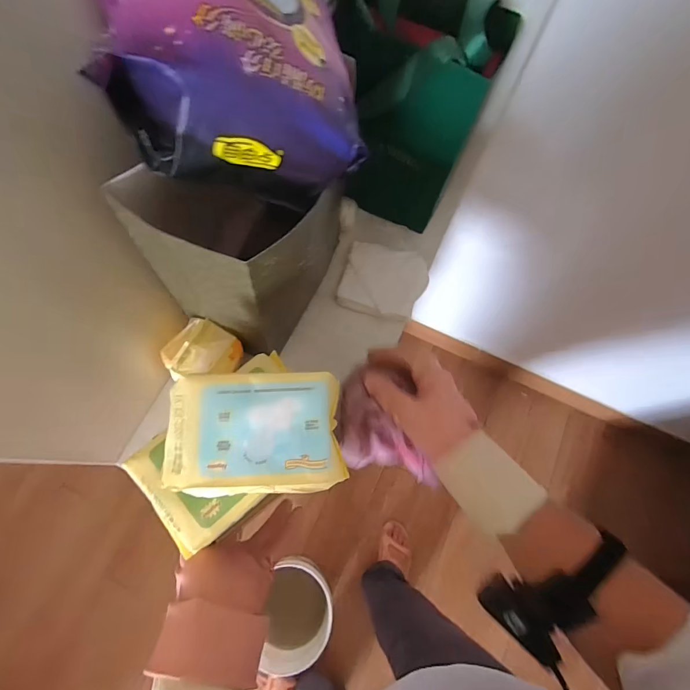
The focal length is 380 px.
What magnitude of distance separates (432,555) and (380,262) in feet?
2.97

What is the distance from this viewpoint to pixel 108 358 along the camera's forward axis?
399mm

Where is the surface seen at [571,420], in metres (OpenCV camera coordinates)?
(0.698, 0.233, 1.171)

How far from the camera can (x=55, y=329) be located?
34.9 cm

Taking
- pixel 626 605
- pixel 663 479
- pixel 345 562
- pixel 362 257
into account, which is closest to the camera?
pixel 626 605

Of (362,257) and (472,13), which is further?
(362,257)

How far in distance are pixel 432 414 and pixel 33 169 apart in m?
0.41

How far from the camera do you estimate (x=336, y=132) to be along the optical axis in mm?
237

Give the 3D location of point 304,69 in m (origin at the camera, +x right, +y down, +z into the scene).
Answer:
(-0.024, -0.161, 0.221)

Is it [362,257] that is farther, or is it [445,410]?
[362,257]

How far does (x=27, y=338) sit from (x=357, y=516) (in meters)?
0.94

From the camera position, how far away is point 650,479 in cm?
114.4

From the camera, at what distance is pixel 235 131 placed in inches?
8.59

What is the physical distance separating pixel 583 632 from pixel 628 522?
1161 mm

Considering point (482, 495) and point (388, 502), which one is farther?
point (388, 502)

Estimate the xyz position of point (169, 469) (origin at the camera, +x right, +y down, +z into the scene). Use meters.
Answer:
(-0.121, 0.086, 0.262)

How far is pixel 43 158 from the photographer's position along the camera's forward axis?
1.096ft

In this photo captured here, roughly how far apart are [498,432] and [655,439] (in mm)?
430

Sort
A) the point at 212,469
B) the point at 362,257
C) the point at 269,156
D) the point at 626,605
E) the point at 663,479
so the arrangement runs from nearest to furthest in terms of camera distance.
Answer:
the point at 269,156
the point at 212,469
the point at 626,605
the point at 362,257
the point at 663,479

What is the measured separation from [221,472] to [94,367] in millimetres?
226

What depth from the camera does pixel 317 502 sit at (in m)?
1.05

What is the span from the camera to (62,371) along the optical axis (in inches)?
14.09

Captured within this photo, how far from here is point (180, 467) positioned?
0.26m
